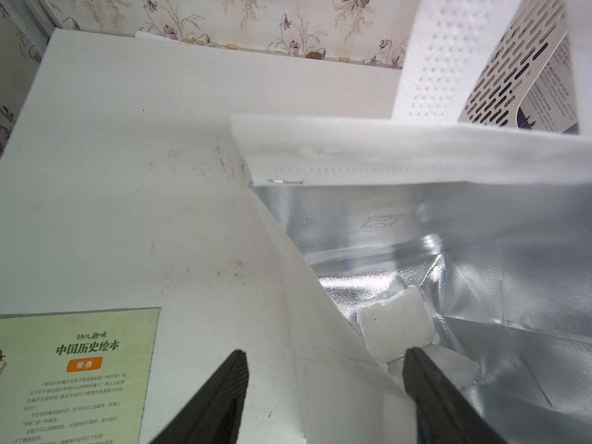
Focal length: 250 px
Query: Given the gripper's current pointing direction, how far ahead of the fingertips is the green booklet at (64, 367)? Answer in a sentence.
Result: Along the gripper's pointing direction, the green booklet at (64, 367) lies ahead of the fingertips by 99 mm.
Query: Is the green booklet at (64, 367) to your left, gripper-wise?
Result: Yes.
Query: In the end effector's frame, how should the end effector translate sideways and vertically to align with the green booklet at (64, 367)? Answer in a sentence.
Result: In the gripper's frame, pointing the fingers straight at the green booklet at (64, 367) calls for a shift of 268 mm to the left and 152 mm down.
